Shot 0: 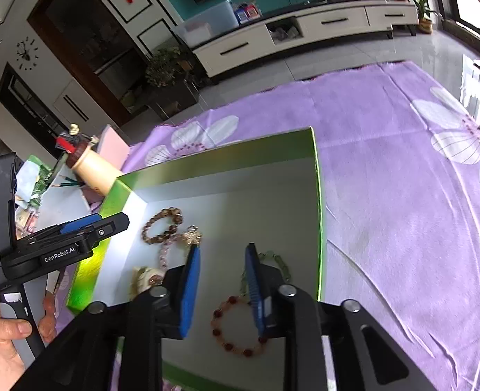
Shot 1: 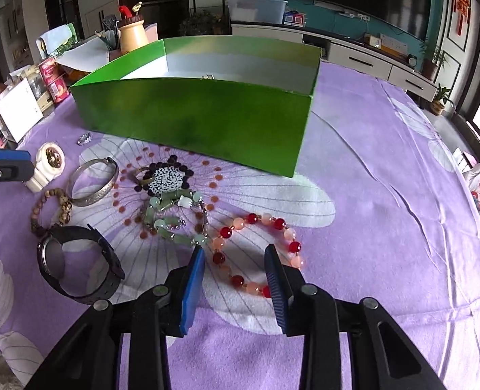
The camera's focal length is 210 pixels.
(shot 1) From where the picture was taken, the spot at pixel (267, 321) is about 10.2 cm away.
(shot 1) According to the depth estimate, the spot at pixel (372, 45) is 123.0 cm from the camera.
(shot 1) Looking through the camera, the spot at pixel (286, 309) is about 7.1 cm away.
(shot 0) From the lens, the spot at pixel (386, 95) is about 24.7 cm away.
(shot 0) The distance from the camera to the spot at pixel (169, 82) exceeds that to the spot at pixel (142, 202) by 126.2 cm.
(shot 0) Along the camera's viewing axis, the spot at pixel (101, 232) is 16.2 cm out.
